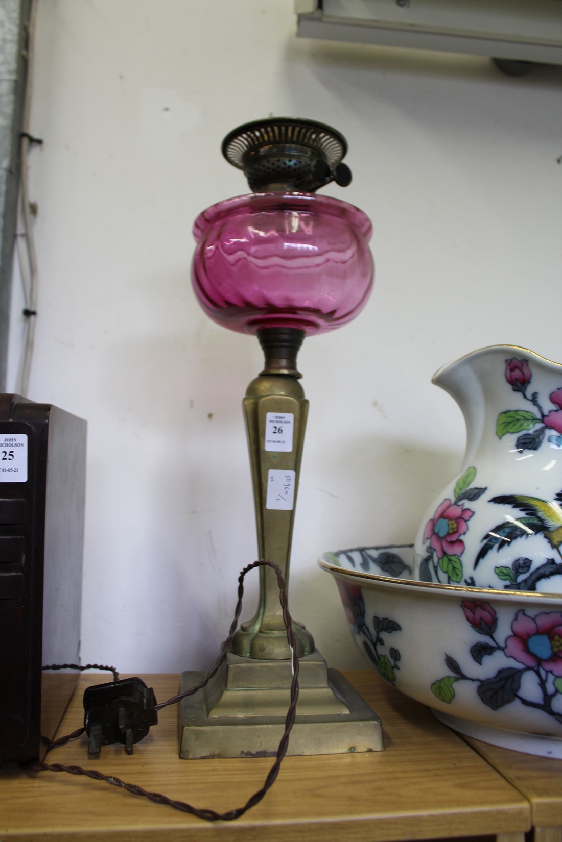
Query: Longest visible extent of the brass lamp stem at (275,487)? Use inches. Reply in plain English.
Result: Lengthwise, the brass lamp stem at (275,487) comes in at around 10.5 inches.
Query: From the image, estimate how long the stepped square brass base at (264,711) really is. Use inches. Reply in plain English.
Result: End to end, the stepped square brass base at (264,711) spans about 5.8 inches.
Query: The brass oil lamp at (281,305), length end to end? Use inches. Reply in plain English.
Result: At its longest, the brass oil lamp at (281,305) measures roughly 19.9 inches.
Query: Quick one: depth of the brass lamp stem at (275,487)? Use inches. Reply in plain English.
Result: The brass lamp stem at (275,487) has a depth from the camera of 25.2 inches.
